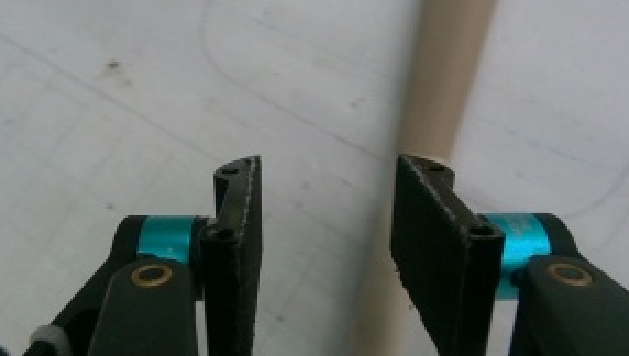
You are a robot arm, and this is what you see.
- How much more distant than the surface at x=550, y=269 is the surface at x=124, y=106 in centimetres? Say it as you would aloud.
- nine centimetres
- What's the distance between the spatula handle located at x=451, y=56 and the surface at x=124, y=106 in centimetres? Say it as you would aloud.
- eleven centimetres
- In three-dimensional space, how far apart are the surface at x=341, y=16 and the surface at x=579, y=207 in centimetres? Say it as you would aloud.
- nine centimetres
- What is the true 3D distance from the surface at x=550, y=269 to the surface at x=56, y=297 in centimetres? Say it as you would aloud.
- fourteen centimetres
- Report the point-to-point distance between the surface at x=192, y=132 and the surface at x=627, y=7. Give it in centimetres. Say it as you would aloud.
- fourteen centimetres
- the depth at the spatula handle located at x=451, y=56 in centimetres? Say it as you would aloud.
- fifteen centimetres
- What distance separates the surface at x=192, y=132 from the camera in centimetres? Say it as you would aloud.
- sixteen centimetres
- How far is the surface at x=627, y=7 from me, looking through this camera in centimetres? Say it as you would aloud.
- fifteen centimetres
